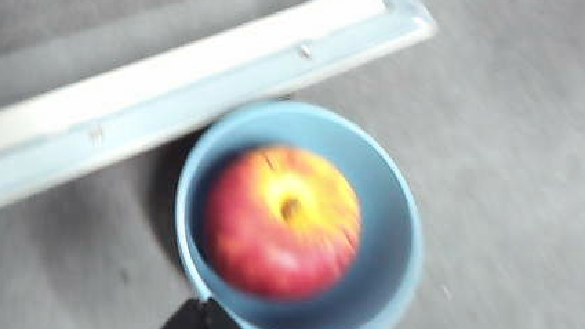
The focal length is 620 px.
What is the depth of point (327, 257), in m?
0.274
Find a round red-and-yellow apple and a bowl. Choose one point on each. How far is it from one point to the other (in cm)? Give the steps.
Round red-and-yellow apple: at (283, 217), depth ≈ 27.3 cm
Bowl: at (335, 322), depth ≈ 29.0 cm
Gap in the image plane ≈ 5.6 cm
Depth gap = 29.0 − 27.3 = 1.7 cm
Distance = √(gap in the image plane² + depth gap²) = √(5.6² + 1.7²) = 5.9 cm
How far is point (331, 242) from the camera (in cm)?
27.5
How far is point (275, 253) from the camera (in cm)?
26.9
